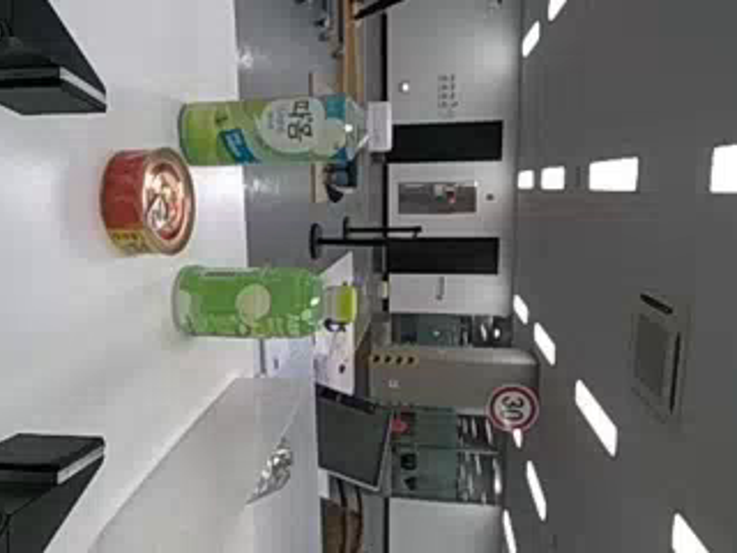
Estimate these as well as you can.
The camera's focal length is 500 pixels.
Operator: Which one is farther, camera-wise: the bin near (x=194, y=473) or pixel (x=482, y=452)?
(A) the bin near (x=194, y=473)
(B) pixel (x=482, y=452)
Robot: (B) pixel (x=482, y=452)
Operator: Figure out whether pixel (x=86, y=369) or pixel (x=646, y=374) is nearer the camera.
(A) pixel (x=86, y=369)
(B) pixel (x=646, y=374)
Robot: (A) pixel (x=86, y=369)
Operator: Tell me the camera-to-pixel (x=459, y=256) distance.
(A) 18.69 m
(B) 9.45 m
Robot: (B) 9.45 m
